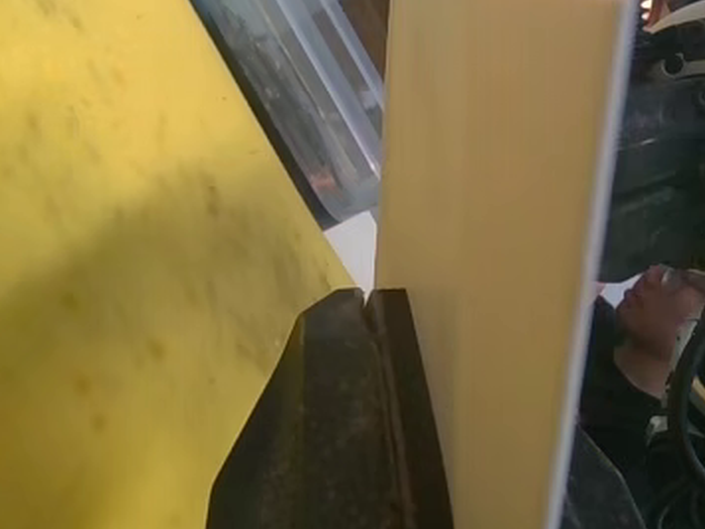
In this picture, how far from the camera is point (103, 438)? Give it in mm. Roughly 148 mm.
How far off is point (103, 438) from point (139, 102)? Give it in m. Roughly 0.124 m.
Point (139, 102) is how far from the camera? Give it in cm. Roughly 23.7 cm.
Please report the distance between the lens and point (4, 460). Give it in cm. Roughly 12.3 cm.
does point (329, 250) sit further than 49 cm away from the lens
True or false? False.
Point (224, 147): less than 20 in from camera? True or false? True.
